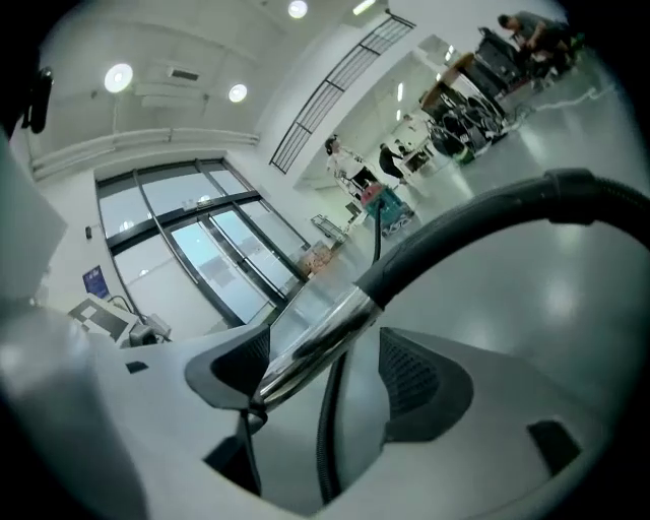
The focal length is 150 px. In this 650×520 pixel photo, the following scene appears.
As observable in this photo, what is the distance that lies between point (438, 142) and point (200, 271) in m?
3.353

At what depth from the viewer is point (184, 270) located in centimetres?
193.7

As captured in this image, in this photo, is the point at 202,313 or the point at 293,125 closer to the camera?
the point at 202,313

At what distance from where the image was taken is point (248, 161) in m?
4.116

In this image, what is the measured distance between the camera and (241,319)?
2.120 meters

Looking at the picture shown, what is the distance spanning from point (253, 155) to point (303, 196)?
2283mm

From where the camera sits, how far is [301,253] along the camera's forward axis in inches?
151.07

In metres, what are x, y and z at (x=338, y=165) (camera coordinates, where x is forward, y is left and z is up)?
(2.331, -0.297, 1.483)

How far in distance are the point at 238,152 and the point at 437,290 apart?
579.6cm

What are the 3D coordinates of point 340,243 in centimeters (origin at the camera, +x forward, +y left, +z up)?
(425.6, -55.6, 31.5)

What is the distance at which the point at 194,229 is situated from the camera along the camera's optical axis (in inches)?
92.99

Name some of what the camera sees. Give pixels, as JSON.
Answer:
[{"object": "tube", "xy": [325, 340]}]

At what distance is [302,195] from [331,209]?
1358mm

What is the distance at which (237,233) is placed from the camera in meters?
2.944

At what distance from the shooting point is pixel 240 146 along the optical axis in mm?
4302

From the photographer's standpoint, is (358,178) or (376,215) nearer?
(376,215)

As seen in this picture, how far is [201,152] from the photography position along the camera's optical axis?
3135 mm

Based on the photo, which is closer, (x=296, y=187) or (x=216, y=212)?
(x=216, y=212)
